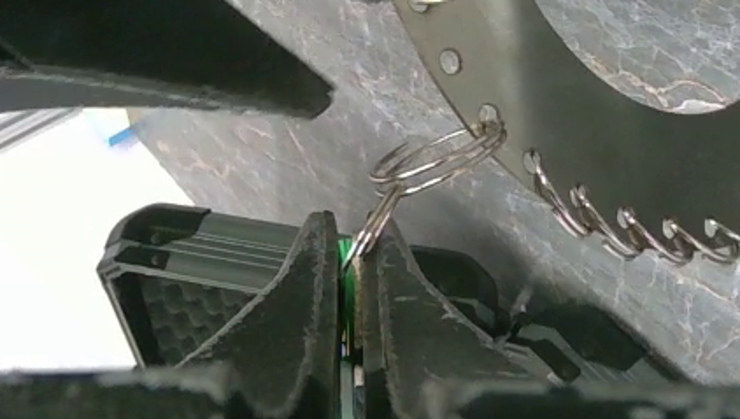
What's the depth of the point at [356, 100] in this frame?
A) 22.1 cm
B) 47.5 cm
B
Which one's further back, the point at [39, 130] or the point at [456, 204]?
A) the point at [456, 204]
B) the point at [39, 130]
B
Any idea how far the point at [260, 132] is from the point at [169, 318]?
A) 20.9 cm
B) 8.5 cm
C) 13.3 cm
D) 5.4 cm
A
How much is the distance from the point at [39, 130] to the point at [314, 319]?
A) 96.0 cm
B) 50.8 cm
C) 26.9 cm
A
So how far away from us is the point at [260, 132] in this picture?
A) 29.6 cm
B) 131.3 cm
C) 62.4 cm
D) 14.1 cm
C
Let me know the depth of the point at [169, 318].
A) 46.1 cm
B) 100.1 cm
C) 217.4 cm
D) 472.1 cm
A
